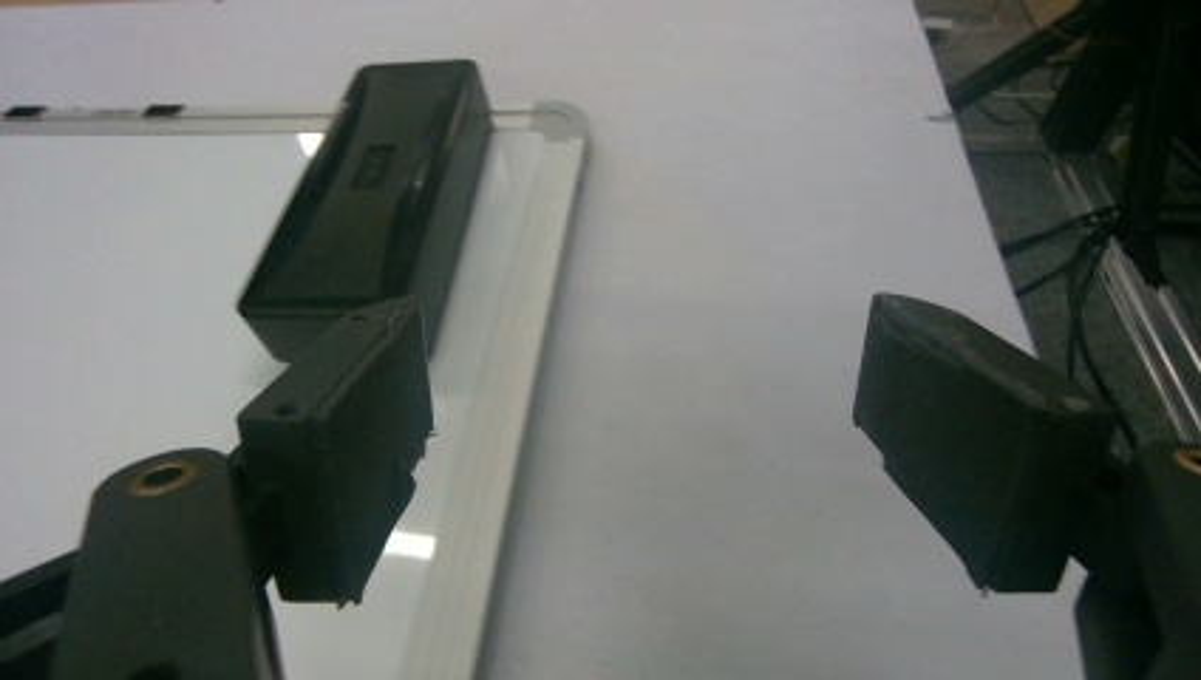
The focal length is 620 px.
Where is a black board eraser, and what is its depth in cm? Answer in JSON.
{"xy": [363, 242], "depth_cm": 18.4}
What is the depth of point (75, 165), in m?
0.27
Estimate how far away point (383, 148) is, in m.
0.21
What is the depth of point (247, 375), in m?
0.20
